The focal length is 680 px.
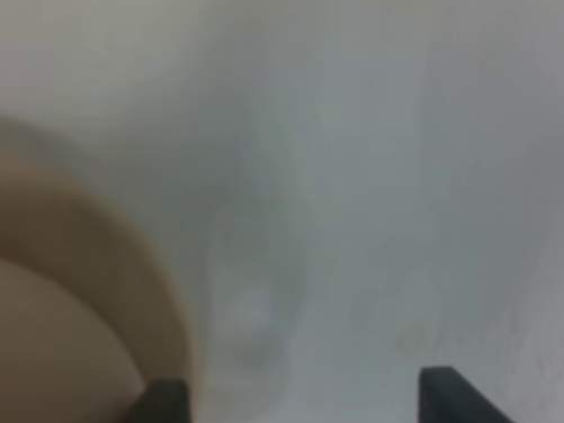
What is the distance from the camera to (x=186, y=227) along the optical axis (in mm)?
151

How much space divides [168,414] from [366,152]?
0.254ft

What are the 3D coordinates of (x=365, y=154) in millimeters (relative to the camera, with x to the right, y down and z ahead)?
(19, -13, 155)

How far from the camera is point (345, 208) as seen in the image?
157mm

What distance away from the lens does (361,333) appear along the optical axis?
16.5 cm

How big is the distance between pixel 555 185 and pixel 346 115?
55 mm

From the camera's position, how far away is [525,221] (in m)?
0.17

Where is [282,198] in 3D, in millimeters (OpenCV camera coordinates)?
(0, -3, 154)

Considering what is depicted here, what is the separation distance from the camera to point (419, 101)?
155 mm

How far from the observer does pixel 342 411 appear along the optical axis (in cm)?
16.9

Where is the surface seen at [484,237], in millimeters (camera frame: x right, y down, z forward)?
(49, 6, 165)

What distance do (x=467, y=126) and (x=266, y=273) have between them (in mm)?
57

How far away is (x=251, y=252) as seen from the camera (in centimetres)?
15.5

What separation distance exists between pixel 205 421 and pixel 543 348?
0.287 ft

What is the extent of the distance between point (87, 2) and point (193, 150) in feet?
0.12

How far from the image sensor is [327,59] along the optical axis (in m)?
0.15

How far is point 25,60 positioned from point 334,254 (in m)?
0.08

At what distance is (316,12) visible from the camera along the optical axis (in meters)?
0.15
